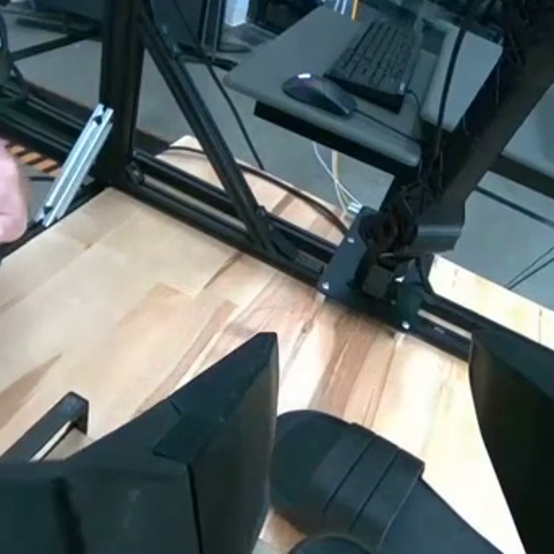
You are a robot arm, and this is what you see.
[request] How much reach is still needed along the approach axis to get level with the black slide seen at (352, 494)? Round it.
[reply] About 22 cm, forward only.
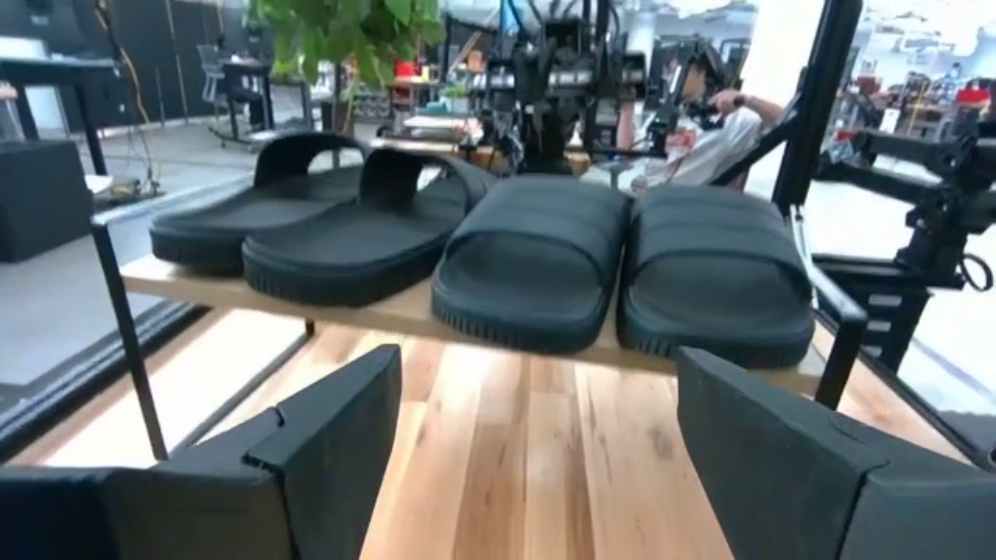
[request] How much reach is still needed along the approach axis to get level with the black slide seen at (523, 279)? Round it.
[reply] About 15 cm, forward only.
